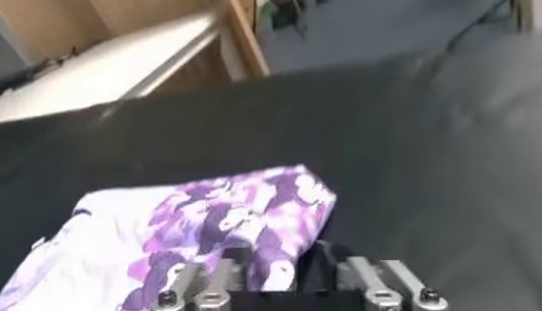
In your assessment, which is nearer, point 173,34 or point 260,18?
point 173,34

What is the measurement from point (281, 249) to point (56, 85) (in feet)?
3.888

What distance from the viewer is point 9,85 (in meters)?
1.486

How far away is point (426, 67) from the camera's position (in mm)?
419

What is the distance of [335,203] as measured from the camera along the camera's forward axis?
0.308m

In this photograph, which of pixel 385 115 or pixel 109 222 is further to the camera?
pixel 385 115

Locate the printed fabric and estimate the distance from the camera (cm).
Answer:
(229, 226), 26.7 cm

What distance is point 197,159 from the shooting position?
45.0 centimetres

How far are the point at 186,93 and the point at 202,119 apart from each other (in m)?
0.124

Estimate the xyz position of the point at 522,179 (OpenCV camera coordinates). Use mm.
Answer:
(164, 16, 260)

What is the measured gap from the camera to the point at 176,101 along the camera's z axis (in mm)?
631

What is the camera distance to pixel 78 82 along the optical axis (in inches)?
43.28

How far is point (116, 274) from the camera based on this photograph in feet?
0.930

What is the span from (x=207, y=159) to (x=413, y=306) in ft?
1.051

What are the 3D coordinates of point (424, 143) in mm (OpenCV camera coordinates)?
(125, -10, 326)

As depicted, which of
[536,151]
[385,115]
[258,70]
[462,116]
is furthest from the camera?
[258,70]

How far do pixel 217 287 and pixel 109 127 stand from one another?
0.556 metres

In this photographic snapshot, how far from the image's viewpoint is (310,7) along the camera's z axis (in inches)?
151.51
